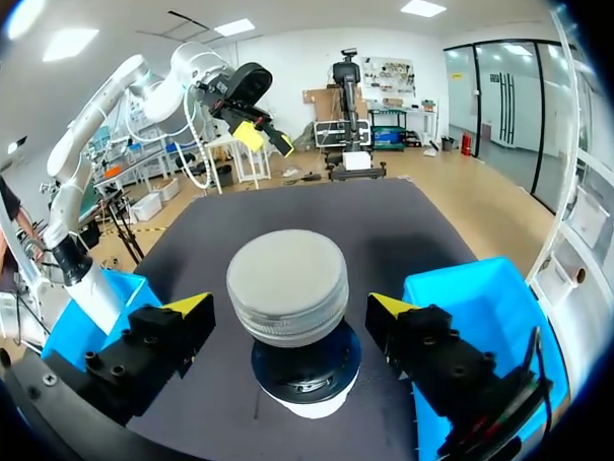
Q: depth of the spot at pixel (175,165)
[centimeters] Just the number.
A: 383.2
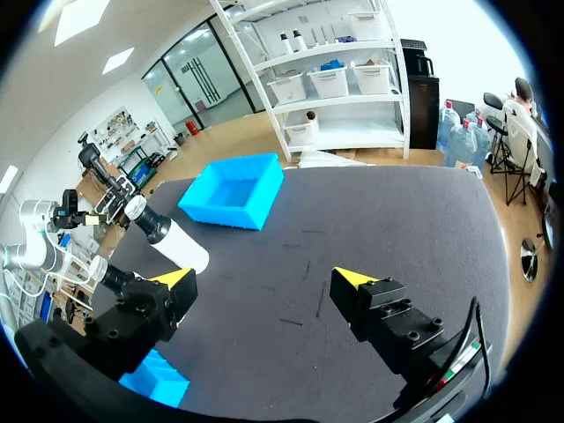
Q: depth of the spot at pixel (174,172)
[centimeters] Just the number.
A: 302.8
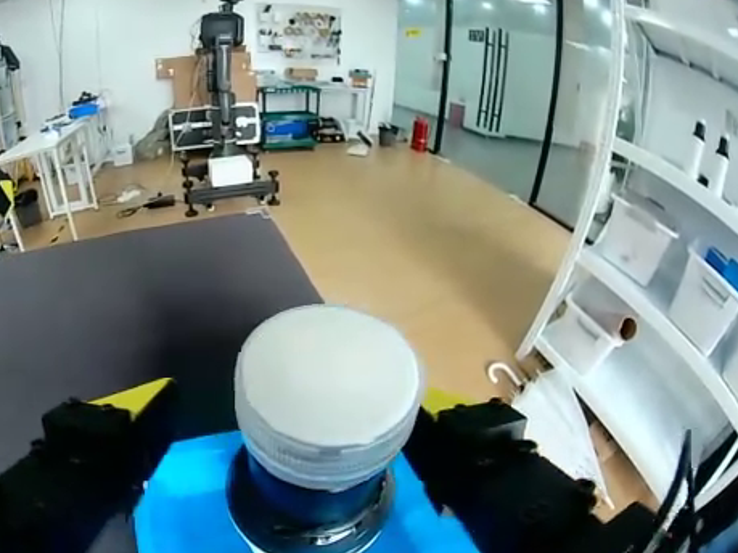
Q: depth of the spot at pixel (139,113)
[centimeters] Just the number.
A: 290.2
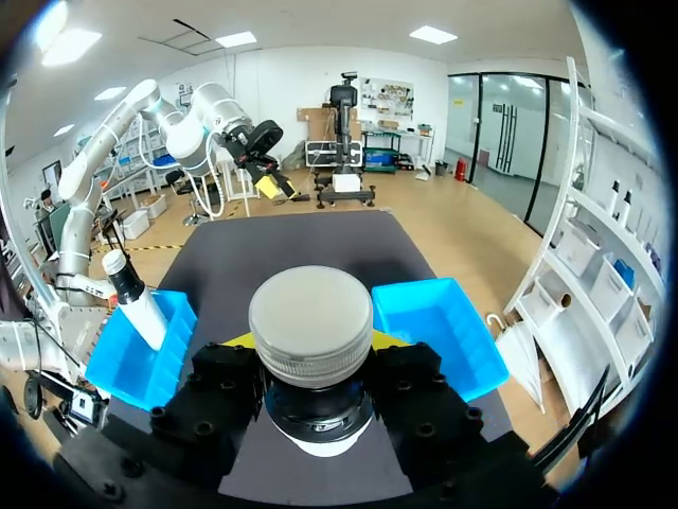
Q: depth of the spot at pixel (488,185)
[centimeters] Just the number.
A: 315.0
